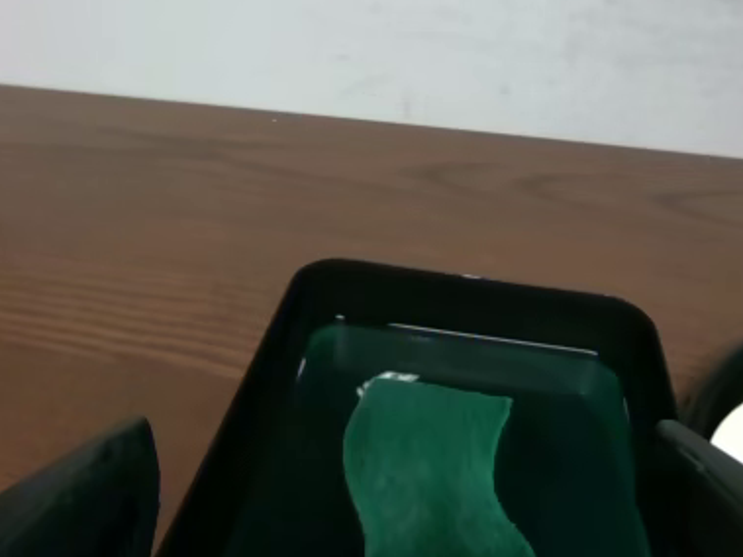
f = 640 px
Is the gripper going to be short of the dark green sponge near (424, 426) even after moving 6.7 cm in the direction it points?
Yes
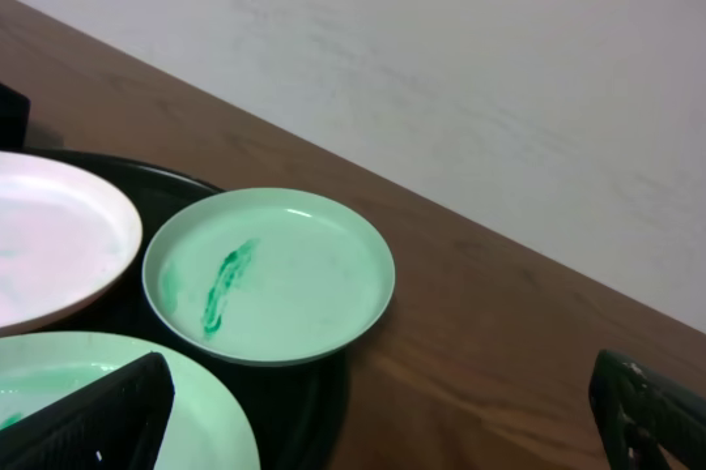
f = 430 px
Is the gripper going to be short of the white plate near (24, 371) even after moving 15 cm in the direction it points?
No
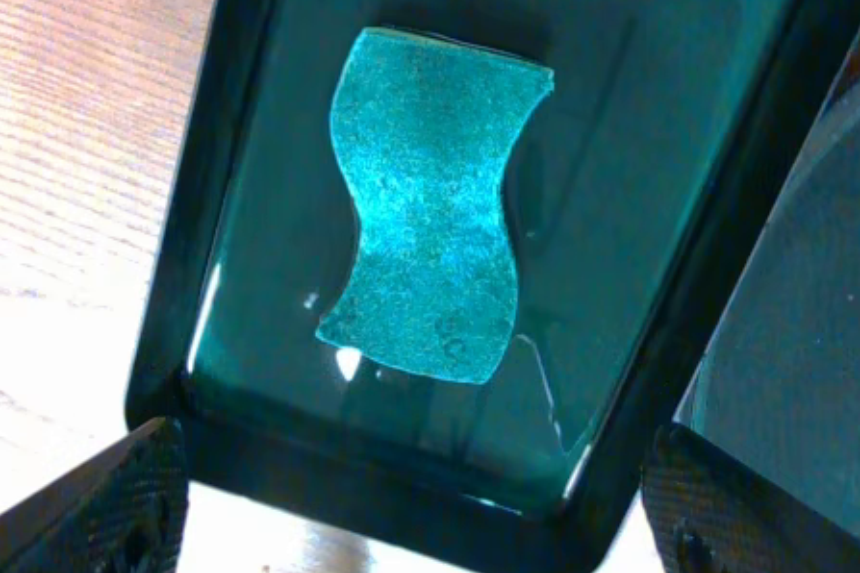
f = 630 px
Is the gripper going to be short of the teal sponge near (439, 99) even after moving 30 cm in the direction it points?
No
